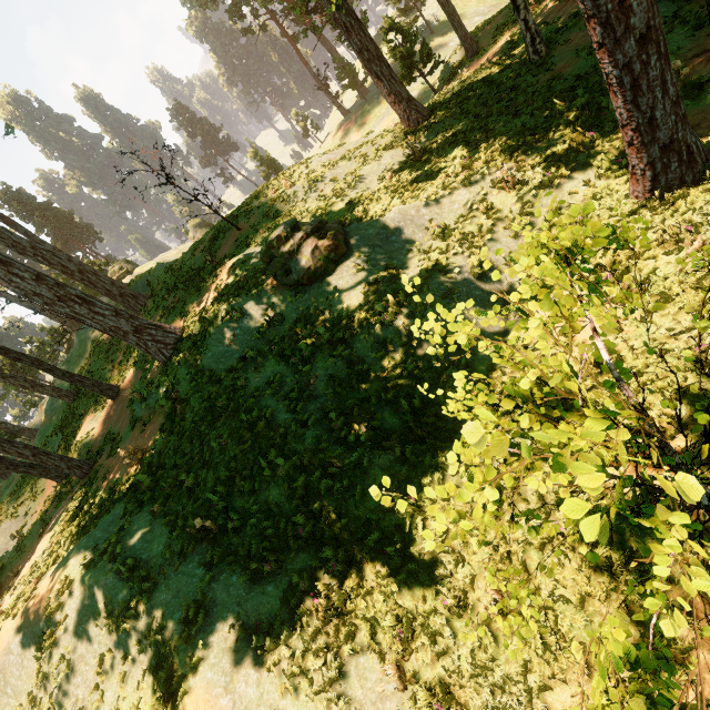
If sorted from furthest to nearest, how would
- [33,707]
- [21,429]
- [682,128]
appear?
[21,429]
[33,707]
[682,128]

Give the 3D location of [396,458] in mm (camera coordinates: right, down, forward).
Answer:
(878, 2190, 7496)

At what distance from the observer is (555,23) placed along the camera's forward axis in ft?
49.0

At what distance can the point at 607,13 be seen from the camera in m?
5.74

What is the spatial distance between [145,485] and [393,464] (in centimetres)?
865

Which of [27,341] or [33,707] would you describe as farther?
[27,341]

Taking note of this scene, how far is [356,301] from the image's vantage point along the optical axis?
1097cm

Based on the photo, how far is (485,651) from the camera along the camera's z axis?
5.50 meters

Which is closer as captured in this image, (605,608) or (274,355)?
(605,608)

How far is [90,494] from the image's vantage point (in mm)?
14453

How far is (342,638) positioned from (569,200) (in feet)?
38.2

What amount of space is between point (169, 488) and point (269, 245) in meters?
8.07

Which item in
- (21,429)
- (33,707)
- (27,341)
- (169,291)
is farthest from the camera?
(27,341)

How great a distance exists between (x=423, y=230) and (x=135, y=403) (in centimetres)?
1360

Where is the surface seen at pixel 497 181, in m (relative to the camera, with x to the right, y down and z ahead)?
(4.34, -5.28, 10.80)

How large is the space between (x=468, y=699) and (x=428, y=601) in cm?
131

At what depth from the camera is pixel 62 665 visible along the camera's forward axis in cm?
875

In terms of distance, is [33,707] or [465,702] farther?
[33,707]

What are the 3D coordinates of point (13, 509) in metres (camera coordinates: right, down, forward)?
(-24.40, 11.07, 25.39)

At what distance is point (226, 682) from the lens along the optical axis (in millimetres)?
6797

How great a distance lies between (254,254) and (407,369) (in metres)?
9.92

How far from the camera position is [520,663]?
518 centimetres

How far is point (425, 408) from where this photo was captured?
27.6 feet
